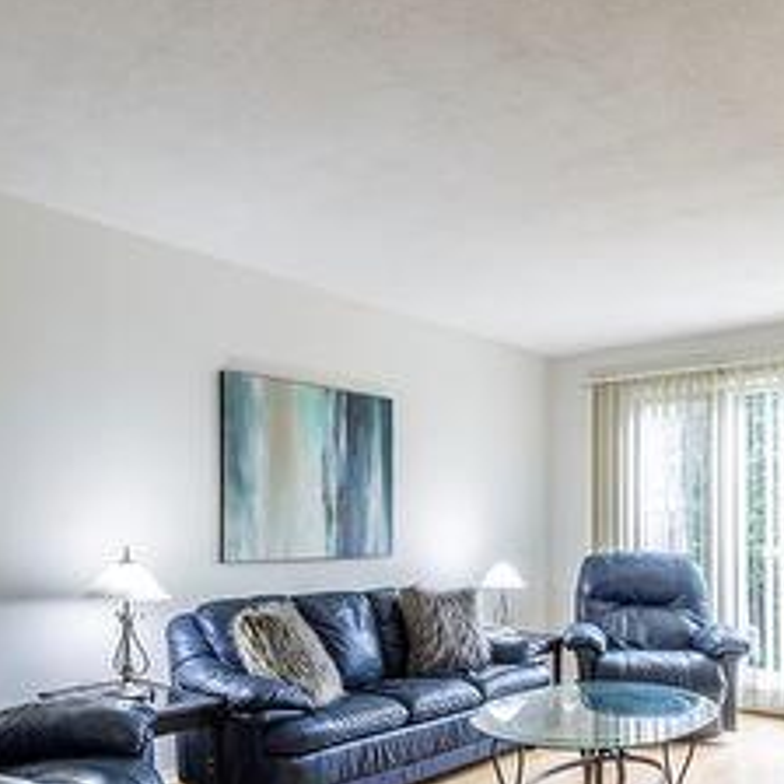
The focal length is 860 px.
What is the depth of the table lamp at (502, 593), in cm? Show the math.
Endpoints: (511, 563), (491, 626)
Actual span ≈ 40.1 cm
Span in pixels = √((511 − 491)² + (626 − 563)²) = 66 px
Distance = focal length × actual span ÷ span in pixels = 860 × 40.1 ÷ 66 = 522.5 cm
